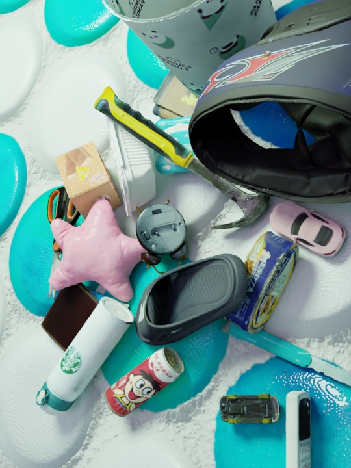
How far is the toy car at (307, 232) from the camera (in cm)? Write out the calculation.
Edges: (272, 210), (342, 245)
Real size ≈ 11.5 cm
Size in the image = √((342 − 272)² + (245 − 210)²) = 78 px
Focal length ≈ 600 px
Depth = focal length × real size / size in the image = 600 × 11.5 / 78 = 88.5 cm
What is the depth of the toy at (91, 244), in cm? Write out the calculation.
Edges: (105, 198), (105, 289)
Real size ≈ 15.9 cm
Size in the image = 289 − 198 = 91 px
Depth = focal length × real size / size in the image = 600 × 15.9 / 91 = 104.8 cm
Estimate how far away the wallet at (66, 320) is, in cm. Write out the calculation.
Edges: (86, 287), (50, 338)
Real size ≈ 11.2 cm
Size in the image = √((86 − 50)² + (338 − 287)²) = 62 px
Depth = focal length × real size / size in the image = 600 × 11.2 / 62 = 108.4 cm
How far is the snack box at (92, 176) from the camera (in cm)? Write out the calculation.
Edges: (85, 143), (114, 208)
Real size ≈ 12.8 cm
Size in the image = √((114 − 85)² + (208 − 143)²) = 71 px
Depth = focal length × real size / size in the image = 600 × 12.8 / 71 = 108.2 cm
